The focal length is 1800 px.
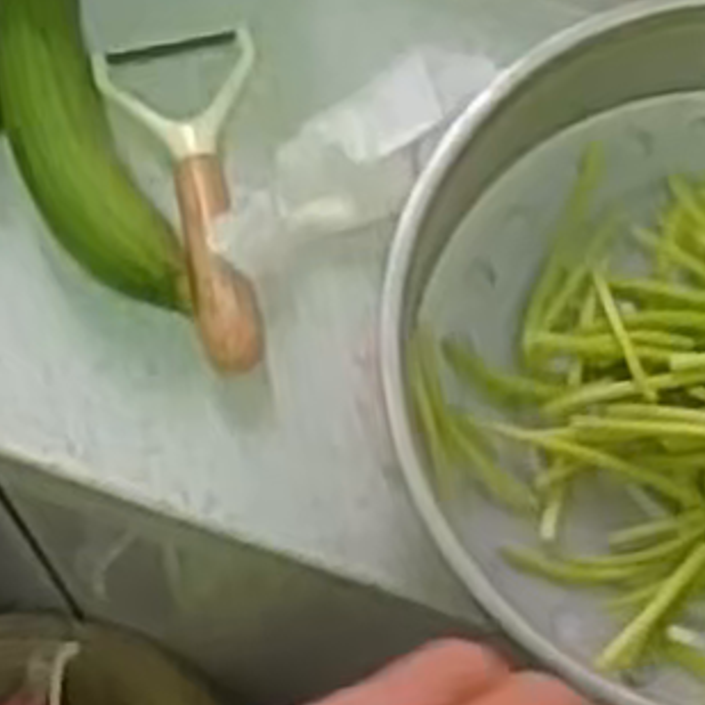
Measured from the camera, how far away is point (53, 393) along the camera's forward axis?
2.109 ft

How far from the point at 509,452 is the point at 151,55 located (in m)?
0.207

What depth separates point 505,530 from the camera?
0.616 meters

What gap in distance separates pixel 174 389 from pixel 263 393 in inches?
1.24

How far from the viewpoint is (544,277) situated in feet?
2.107

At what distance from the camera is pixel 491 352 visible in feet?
2.117

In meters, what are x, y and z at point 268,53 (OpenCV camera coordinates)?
(-0.033, -0.116, 0.694)

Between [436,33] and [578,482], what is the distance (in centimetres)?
18.6

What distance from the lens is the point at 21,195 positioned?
663 millimetres

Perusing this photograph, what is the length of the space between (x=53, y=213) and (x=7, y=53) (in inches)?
2.47

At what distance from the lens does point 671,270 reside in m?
0.636

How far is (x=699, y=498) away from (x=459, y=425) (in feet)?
0.280

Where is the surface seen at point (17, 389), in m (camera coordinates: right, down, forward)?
(-0.119, 0.013, 0.642)

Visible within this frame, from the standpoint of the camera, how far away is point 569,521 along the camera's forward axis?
623 mm

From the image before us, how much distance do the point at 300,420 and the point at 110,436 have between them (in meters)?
0.067

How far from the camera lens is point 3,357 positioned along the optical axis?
646 millimetres

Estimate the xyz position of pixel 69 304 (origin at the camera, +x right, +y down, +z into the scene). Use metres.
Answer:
(-0.102, -0.017, 0.652)

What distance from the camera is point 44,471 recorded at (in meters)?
0.637
